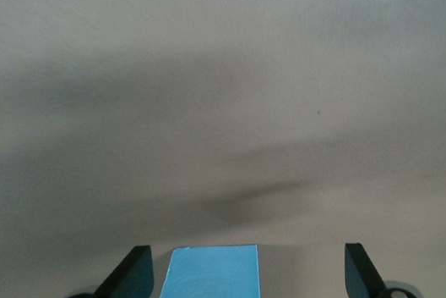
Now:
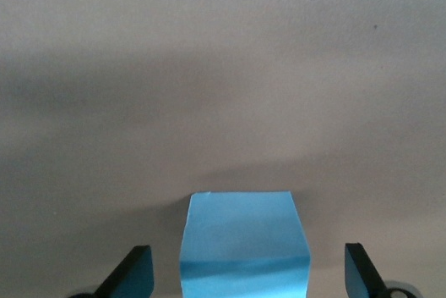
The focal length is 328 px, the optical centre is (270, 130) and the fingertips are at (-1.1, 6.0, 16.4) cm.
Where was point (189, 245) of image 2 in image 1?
out of view
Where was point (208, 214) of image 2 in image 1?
[185, 270]
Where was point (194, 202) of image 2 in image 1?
[175, 257]
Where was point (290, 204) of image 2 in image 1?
[253, 259]
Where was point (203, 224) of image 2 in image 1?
[178, 281]
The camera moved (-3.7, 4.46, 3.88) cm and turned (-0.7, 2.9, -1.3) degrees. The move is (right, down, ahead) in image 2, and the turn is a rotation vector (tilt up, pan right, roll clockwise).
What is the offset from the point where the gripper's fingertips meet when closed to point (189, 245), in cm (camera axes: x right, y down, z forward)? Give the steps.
Same point in image 1: out of view, so can't triangulate
Depth by eye ~ 15.1 cm
Right of the camera = (x - centre x) * depth / focal length = (189 - 270) * 15.1 / 328 = -3.7 cm
Down from the camera = (y - centre y) * depth / focal length = (245 - 130) * 15.1 / 328 = 5.3 cm
Offset = (right, down, depth) - fingertips = (-3.7, 5.3, 15.1) - (-1.1, 6.0, 16.4) = (-2.6, -0.7, -1.3) cm
If I closed now, would that point be between the fingertips? maybe
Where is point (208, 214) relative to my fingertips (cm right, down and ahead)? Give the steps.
Same point in image 1: (185, 270)
Lens distortion: small
With the camera's turn undone = (185, 270) rotated by (0.7, -2.9, 1.3) degrees = (164, 265)
Shift in y = 265 - 214 = 51 px
Pixels from centre = 265 - 130 = 135 px
Depth = (focal length * move down - pixels from centre * move ahead) / shift = (328 * 4.46 - 135 * 3.88) / 51 = (1462.88 - 523.8) / 51 = 939.08 / 51 = 18.4 cm
Right of the camera = (x - centre x) * depth / focal length = (208 - 270) * 18.4 / 328 = -3.5 cm
Down from the camera = (y - centre y) * depth / focal length = (214 - 130) * 18.4 / 328 = 4.7 cm
Offset = (right, down, depth) - fingertips = (-3.5, 4.7, 18.4) - (-1.1, 6.0, 16.4) = (-2.4, -1.3, 2.0) cm
If I closed now, would that point be between the fingertips? no
